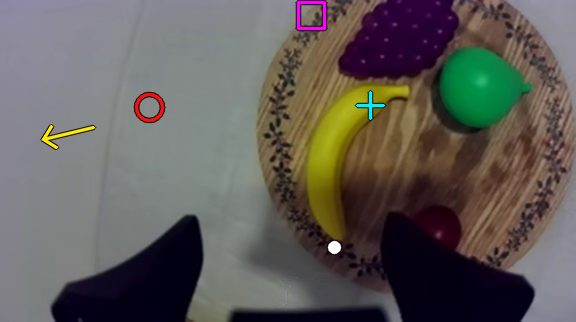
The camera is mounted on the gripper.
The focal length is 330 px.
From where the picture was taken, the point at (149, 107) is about 39.7 cm away.
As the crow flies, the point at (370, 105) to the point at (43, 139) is 38.7 cm.
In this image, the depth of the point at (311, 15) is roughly 31.7 cm.
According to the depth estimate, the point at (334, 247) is 32.4 cm from the camera.
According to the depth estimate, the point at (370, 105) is 29.1 cm from the camera.
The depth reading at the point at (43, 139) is 33.4 cm.
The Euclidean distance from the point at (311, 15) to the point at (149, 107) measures 23.2 cm.
